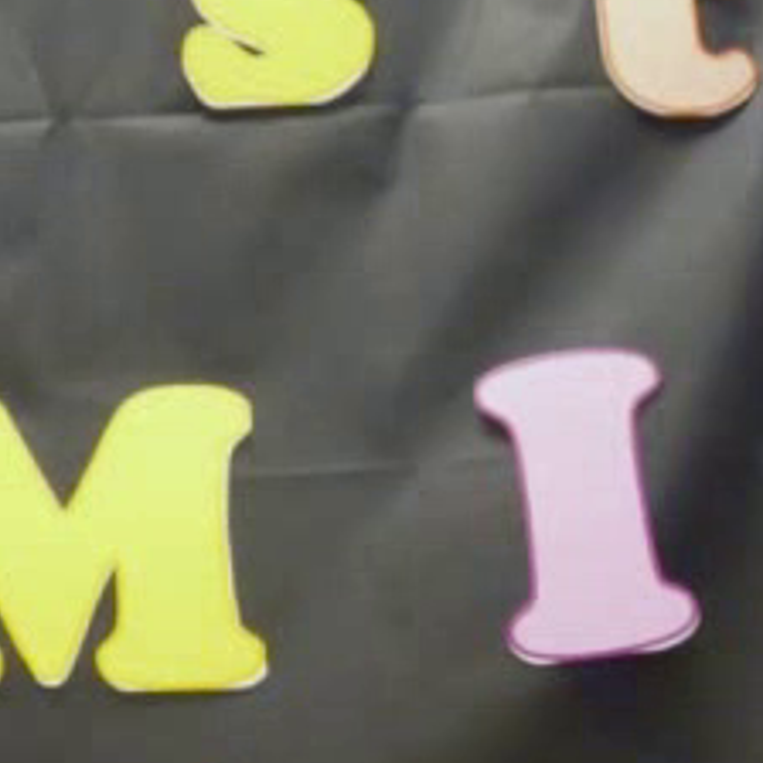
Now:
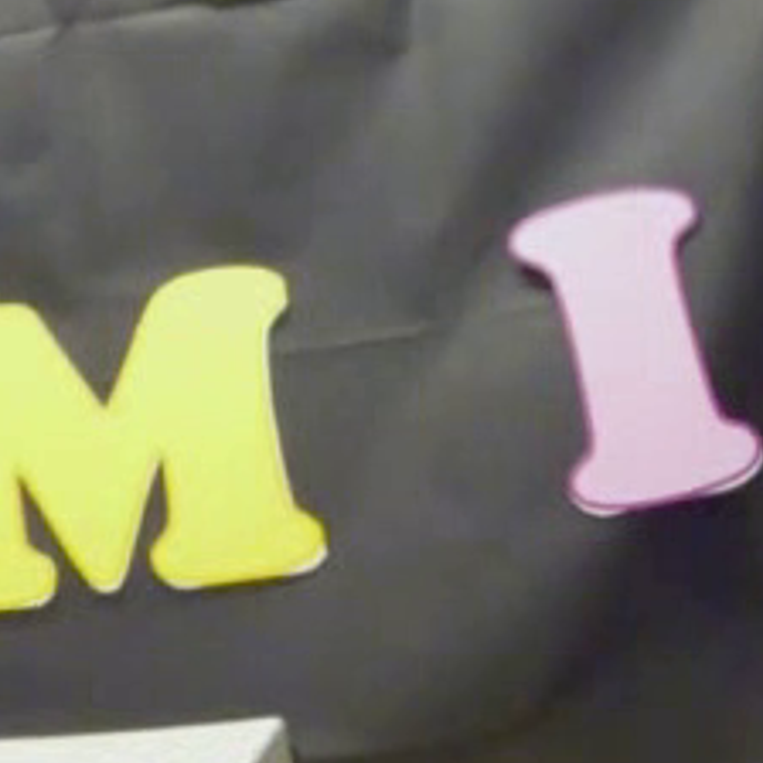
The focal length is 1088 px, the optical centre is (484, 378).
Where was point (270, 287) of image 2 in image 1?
[236, 410]
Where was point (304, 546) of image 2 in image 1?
[247, 663]
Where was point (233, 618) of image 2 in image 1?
[171, 723]
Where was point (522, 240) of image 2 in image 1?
[487, 390]
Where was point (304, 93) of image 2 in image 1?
[288, 217]
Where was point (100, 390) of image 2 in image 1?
[61, 490]
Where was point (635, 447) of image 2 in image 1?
[575, 603]
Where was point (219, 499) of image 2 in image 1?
[168, 609]
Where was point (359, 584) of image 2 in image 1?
[297, 703]
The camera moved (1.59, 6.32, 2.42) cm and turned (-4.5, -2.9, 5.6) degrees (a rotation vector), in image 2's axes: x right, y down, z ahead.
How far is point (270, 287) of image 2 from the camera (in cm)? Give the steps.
Same point in image 1: (236, 410)
Lens distortion: too large to triangulate
Estimated depth: about 93.7 cm
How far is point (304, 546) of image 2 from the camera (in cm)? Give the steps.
Same point in image 1: (247, 663)
Lens distortion: too large to triangulate
Estimated depth: about 89.2 cm
